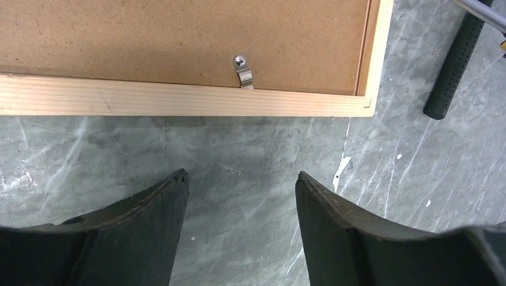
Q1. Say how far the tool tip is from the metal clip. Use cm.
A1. 5.9

